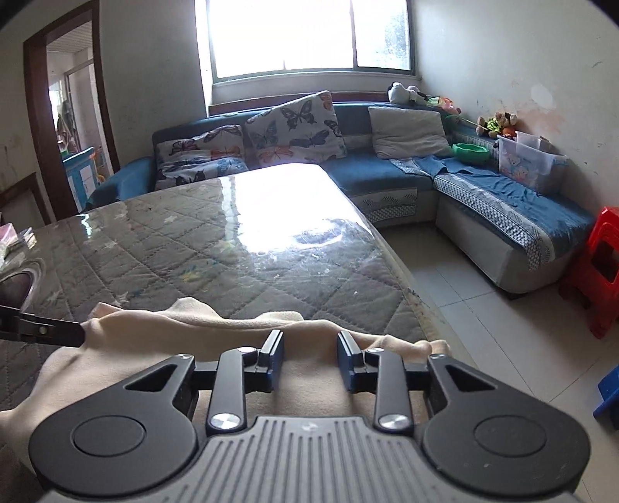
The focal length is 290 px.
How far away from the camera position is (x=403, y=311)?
0.21 metres

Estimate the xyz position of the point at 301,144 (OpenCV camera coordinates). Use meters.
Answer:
(-0.051, -0.809, 1.751)

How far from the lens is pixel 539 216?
0.98 metres

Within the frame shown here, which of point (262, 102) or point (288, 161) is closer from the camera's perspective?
point (288, 161)

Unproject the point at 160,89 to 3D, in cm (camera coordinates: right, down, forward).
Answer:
(-107.6, -129.1, 157.0)

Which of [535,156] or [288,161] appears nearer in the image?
[535,156]

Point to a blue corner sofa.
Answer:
(387, 170)

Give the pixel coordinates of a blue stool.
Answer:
[609,391]

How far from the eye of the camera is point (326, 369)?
0.482 ft

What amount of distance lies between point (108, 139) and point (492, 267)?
2.65 m

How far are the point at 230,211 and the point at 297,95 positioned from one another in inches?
87.82

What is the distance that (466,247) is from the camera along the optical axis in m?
1.32

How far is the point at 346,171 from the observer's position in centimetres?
158.8

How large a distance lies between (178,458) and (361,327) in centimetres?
16.9

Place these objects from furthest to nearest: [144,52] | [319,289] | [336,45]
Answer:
[336,45], [144,52], [319,289]

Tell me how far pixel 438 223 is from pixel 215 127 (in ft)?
5.16

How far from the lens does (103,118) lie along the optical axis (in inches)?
61.03

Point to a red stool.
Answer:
[600,271]

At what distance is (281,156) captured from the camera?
1705 millimetres

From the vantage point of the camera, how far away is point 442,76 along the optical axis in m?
2.02
